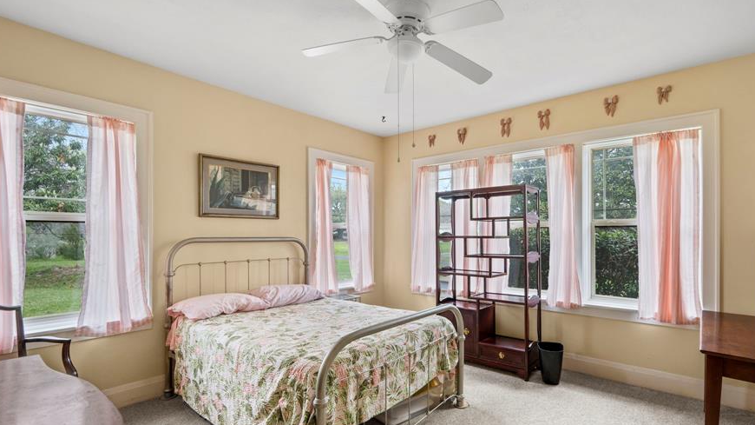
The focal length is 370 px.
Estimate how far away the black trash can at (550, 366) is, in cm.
341.0
